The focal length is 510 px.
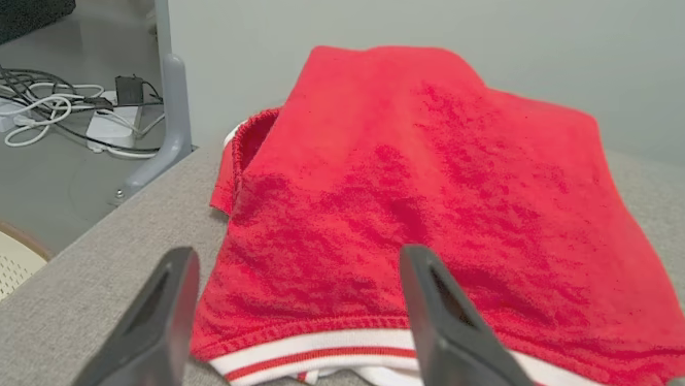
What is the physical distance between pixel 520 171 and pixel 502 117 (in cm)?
2.4

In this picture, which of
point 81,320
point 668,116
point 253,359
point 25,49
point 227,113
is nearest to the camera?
point 253,359

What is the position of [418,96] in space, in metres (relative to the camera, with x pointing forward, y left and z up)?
(0.208, -0.030, 0.039)

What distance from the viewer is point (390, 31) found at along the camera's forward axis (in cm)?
64.9

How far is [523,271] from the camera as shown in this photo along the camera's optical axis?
0.196 meters

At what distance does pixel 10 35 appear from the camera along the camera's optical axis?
57.40 inches

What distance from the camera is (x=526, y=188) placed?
203mm

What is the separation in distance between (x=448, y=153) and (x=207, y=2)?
0.599 m

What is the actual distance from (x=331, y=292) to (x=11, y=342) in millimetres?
136

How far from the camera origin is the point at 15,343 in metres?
0.201

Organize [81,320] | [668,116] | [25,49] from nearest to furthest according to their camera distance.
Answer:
[81,320]
[668,116]
[25,49]

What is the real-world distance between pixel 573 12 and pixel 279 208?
521 mm

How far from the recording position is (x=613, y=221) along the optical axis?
0.207m

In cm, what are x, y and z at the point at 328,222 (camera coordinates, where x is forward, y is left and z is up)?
(18.8, 0.6, -1.1)

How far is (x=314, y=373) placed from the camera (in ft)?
0.636

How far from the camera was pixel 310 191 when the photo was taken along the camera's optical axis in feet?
0.607

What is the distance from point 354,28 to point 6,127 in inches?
36.31

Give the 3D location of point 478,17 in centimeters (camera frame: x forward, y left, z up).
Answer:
(60.8, -15.9, 20.7)

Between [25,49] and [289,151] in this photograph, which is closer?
[289,151]

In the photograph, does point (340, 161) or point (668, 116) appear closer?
point (340, 161)

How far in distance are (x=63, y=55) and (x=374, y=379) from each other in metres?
1.569

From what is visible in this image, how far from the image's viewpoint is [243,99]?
2.552 feet

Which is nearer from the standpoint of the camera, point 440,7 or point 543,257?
point 543,257
